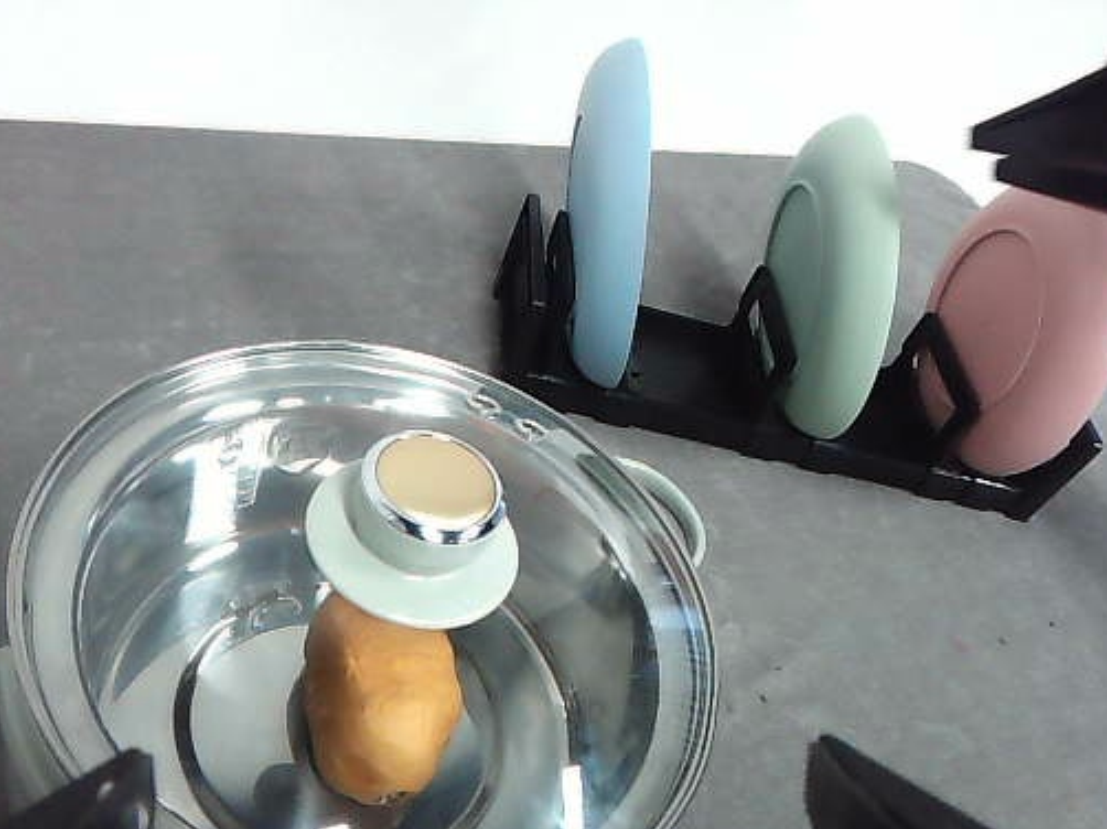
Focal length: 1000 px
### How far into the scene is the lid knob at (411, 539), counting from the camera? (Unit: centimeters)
29.8 cm

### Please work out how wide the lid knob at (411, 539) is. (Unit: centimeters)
6.0 cm

